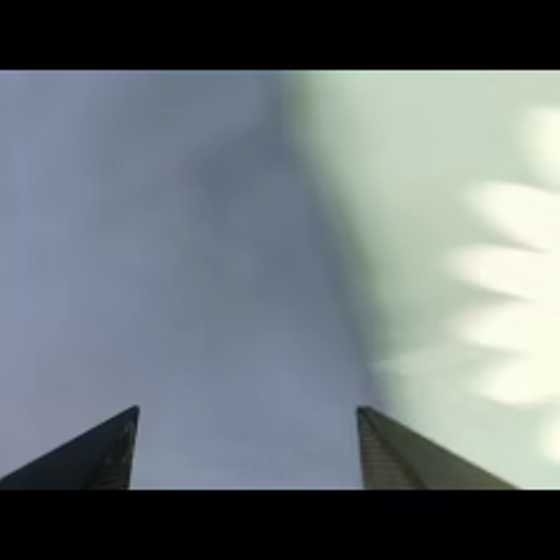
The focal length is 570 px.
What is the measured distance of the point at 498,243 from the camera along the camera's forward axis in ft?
0.547

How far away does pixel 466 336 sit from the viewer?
0.182m

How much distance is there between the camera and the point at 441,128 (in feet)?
0.545

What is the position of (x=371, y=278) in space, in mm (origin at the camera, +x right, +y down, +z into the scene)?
(44, -11, 196)

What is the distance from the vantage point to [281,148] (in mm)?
200

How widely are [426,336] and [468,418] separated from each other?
0.103 feet

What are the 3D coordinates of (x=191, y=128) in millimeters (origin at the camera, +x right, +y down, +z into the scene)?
(-20, -70, 221)

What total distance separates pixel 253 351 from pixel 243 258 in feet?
0.132

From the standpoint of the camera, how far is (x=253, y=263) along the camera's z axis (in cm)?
22.5

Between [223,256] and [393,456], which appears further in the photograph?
[223,256]

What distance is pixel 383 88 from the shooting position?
17.3 centimetres

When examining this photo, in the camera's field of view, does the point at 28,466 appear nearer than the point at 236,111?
Yes

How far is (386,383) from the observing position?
0.206 metres

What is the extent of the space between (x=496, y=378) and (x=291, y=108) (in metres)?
0.110

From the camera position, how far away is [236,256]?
230mm

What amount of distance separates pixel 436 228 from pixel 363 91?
48 mm

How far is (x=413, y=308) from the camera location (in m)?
0.190

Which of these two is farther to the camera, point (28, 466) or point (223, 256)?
point (223, 256)

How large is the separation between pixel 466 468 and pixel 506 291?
5.7 centimetres

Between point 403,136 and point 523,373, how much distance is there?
81 mm

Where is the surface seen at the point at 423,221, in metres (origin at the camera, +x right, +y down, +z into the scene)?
(0.056, -0.028, 0.178)
